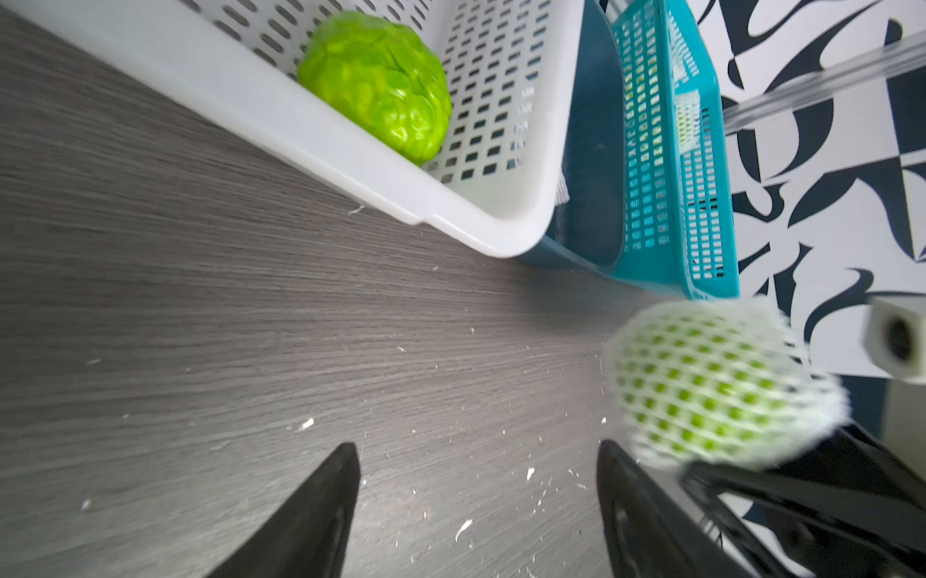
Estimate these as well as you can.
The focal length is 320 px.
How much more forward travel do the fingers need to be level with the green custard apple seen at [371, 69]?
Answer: 9 centimeters
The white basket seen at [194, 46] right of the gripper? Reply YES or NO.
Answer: NO
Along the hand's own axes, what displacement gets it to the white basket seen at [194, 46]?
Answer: left: 5 centimeters, up: 10 centimeters and forward: 1 centimeter
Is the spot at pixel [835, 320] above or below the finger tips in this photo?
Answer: above
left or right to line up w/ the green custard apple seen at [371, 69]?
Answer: left
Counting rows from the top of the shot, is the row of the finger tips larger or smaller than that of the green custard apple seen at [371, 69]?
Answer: larger
